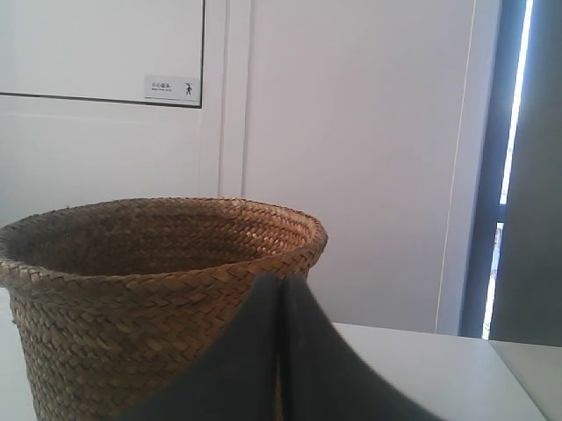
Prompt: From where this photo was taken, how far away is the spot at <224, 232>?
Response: about 45.5 cm

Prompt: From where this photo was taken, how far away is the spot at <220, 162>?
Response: about 97.3 cm

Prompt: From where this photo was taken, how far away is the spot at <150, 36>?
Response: about 94.2 cm

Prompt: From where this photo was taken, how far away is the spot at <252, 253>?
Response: about 44.3 cm

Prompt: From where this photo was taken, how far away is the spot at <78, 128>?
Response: about 101.0 cm

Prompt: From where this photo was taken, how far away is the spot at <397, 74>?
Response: about 88.4 cm

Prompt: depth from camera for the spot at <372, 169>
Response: about 92.6 cm

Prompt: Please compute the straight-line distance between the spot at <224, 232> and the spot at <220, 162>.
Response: about 53.5 cm

